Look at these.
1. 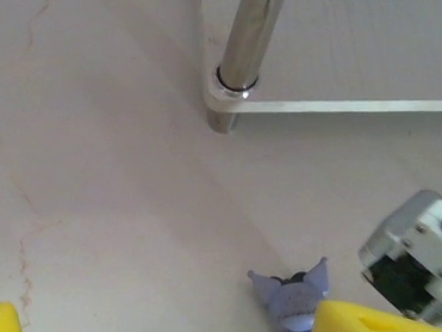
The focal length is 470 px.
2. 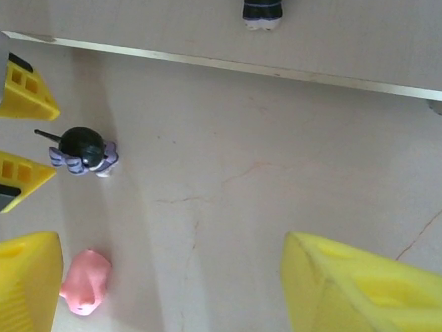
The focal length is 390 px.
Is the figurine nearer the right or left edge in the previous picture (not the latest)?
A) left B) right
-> B
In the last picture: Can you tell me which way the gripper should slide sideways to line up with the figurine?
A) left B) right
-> A
